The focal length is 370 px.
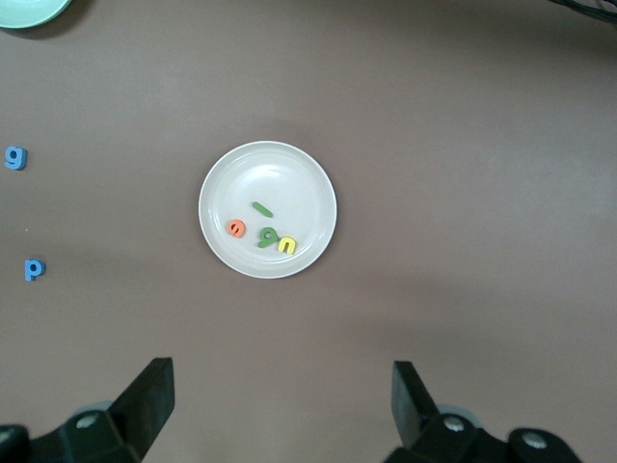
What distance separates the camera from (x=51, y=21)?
51.8 centimetres

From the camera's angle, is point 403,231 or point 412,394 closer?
point 412,394

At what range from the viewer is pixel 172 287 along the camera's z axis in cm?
58.0

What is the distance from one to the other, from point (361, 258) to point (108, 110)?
43.1 cm

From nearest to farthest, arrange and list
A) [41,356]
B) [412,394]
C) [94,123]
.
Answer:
1. [412,394]
2. [94,123]
3. [41,356]

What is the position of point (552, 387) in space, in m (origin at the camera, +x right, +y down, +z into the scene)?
(0.397, 0.253, 0.607)

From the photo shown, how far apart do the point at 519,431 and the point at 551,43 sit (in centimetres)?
60.9

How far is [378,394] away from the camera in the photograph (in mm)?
607

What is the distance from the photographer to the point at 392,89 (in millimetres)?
536

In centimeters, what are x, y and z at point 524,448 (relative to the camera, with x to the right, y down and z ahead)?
(5.4, 5.4, 9.3)

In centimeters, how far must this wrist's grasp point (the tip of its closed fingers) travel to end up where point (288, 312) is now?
42.8

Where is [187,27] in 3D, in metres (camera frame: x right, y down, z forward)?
(-0.174, -0.289, 0.521)

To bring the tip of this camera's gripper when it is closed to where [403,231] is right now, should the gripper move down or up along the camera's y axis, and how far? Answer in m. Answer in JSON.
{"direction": "up", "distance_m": 0.063}

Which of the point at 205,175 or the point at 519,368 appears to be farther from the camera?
the point at 519,368

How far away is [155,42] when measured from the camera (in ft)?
1.718

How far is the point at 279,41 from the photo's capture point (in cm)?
52.5

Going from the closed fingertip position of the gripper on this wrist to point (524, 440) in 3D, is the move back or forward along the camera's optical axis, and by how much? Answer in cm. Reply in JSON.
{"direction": "back", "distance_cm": 6.8}

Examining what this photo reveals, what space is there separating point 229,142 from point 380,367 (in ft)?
1.382

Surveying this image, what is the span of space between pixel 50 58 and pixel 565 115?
0.748 metres

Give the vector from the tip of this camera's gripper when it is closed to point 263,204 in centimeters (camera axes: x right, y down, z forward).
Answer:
(-5.9, -10.3, 39.0)

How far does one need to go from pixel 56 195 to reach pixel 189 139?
221 mm

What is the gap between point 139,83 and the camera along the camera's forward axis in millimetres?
532

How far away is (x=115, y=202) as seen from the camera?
55.9cm

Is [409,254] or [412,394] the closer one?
[412,394]

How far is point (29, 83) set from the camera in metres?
0.530

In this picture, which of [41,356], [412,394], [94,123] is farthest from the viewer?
[41,356]

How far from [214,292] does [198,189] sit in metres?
0.161
